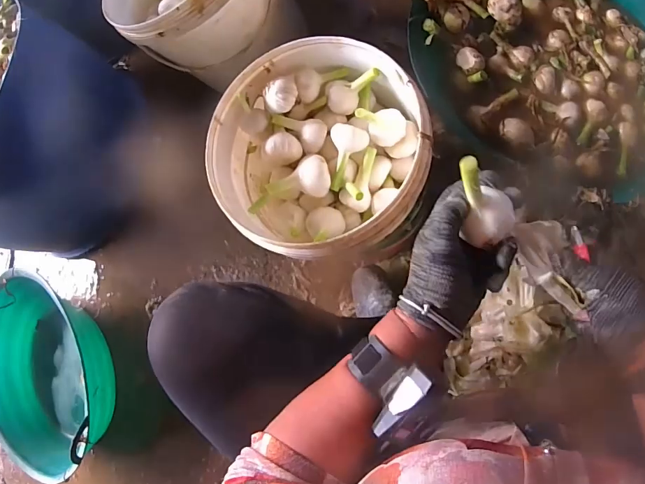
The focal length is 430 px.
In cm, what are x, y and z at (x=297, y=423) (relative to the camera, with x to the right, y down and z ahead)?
(-2.1, 15.3, 34.1)

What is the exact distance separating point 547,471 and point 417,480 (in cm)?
8.9

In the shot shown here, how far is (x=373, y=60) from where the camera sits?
1.735ft

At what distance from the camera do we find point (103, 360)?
2.951 feet

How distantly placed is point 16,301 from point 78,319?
12.69 inches

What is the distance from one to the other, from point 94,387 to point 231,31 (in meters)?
0.777

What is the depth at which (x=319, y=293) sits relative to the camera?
0.807 meters

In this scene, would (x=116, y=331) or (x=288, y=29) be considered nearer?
(x=288, y=29)

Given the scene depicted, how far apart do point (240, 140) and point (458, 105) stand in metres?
0.358

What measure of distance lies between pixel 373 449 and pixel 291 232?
1.019 ft

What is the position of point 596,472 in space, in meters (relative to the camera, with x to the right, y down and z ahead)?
(0.188, 0.159, 0.219)

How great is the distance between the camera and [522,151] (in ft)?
2.041

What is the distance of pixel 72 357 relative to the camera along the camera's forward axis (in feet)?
3.275

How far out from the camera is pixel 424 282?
0.343 m

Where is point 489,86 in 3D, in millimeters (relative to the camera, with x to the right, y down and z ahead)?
(287, -266, 664)

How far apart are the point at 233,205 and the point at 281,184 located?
9.1 centimetres

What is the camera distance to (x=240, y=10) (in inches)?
24.99

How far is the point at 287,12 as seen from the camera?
2.498 ft

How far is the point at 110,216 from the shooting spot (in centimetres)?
96.3
